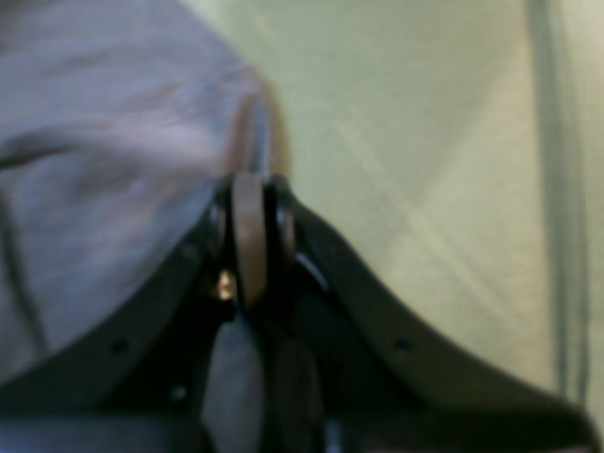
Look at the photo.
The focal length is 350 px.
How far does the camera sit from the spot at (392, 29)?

13.9cm

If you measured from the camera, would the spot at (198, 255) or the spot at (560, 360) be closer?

the spot at (198, 255)

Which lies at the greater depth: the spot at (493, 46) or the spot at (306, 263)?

the spot at (493, 46)

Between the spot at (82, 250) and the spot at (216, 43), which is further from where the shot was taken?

the spot at (216, 43)

